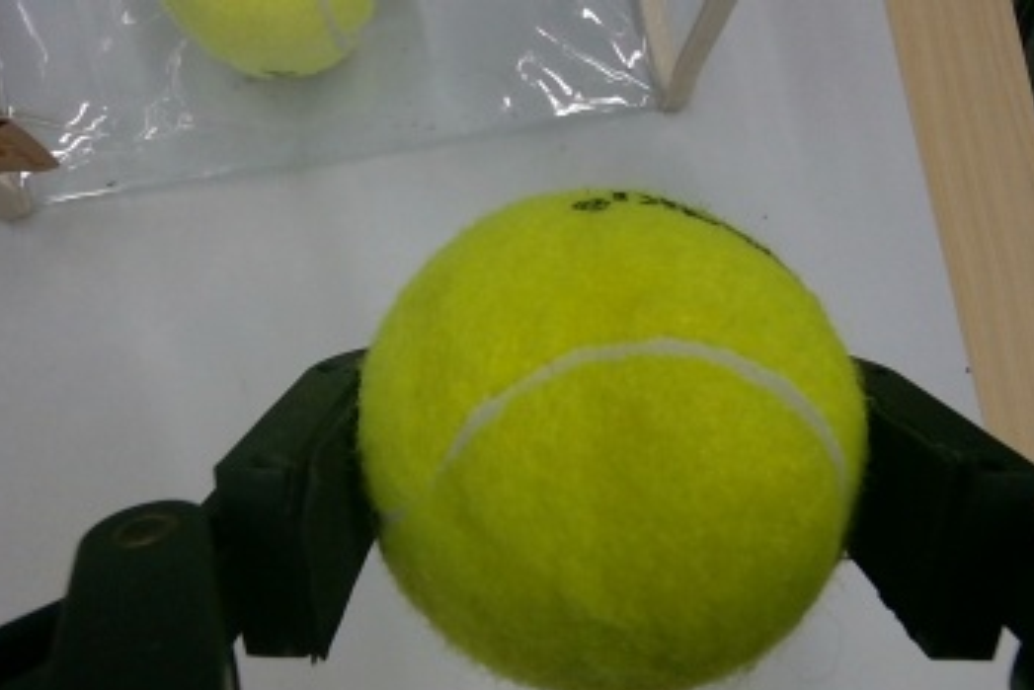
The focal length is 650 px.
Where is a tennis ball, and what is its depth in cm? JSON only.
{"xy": [614, 401], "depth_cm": 6.4}
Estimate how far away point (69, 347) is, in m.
0.21
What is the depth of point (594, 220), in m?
0.07
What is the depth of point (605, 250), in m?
0.07
